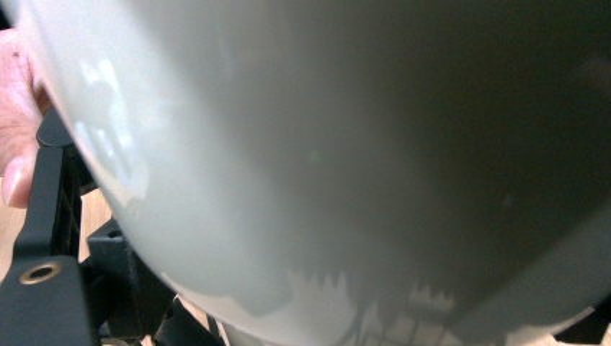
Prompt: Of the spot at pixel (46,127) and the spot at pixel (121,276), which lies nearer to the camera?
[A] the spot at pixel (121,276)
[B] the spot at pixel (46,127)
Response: [A]

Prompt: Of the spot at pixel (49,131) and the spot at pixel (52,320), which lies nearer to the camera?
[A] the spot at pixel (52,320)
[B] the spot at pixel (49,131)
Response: [A]

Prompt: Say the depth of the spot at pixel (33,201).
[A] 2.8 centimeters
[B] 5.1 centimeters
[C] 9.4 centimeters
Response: [C]

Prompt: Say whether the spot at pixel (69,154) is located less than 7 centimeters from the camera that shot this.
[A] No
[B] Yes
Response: [A]

